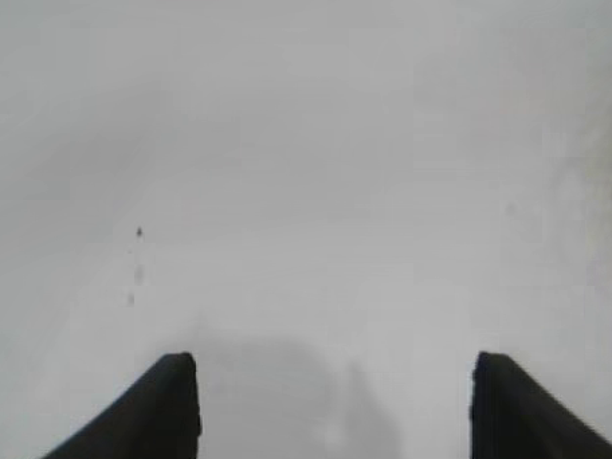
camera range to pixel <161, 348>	31 cm.
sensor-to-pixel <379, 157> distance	32 cm.
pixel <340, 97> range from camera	33 cm.
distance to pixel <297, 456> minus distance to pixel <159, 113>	-5 cm.
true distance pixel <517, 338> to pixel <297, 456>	11 cm.
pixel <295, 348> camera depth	30 cm.
